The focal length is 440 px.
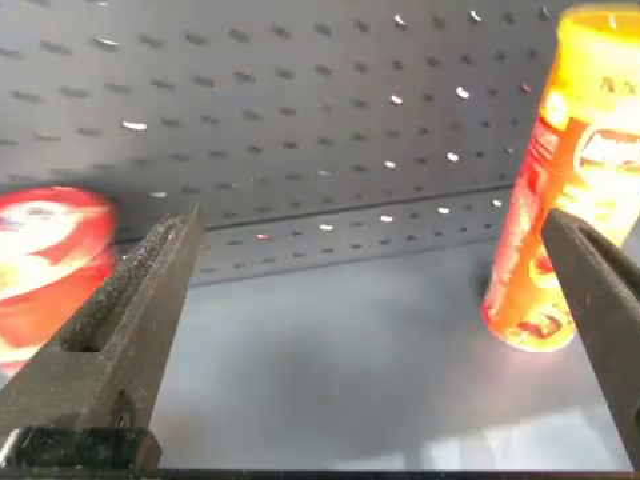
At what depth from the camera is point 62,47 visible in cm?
25.2

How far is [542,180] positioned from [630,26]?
83mm

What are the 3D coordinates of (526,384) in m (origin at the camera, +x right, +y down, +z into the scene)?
(0.136, 0.095, 0.278)

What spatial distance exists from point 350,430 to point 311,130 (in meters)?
0.197

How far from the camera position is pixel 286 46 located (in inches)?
10.57

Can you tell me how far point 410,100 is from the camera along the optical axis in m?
0.301

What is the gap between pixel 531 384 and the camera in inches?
10.95

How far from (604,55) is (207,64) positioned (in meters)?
0.213

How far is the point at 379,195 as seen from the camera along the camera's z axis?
34.3cm

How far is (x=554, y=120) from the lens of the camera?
22.5cm

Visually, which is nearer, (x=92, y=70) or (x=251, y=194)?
(x=92, y=70)

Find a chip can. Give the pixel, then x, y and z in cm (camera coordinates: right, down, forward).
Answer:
(592, 174), at (14.2, -3.4, 21.9)

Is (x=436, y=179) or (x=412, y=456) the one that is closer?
(x=412, y=456)

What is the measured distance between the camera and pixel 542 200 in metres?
0.245

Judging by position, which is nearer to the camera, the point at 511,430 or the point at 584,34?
the point at 584,34

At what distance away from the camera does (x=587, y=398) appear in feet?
0.880

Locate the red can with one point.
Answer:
(4, 288)

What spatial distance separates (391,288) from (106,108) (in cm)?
23.8

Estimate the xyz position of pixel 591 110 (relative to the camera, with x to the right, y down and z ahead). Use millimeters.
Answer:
(132, -63, 205)
